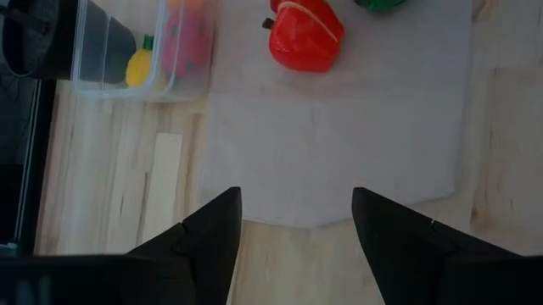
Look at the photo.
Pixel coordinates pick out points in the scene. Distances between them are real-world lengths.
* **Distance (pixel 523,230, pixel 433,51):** 5.5 inches
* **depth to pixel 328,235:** 9.3 inches
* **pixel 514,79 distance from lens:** 7.3 inches
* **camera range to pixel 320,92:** 9.6 inches
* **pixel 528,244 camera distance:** 7.0 inches
